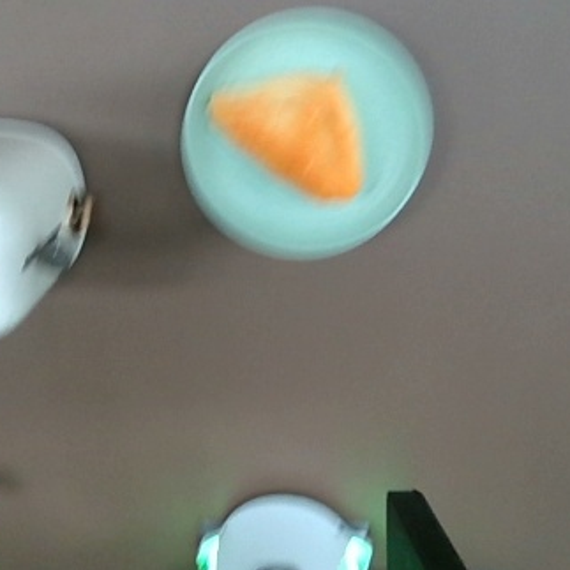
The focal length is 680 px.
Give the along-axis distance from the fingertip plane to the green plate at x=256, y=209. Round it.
~0.44 m
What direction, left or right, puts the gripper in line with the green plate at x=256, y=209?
right
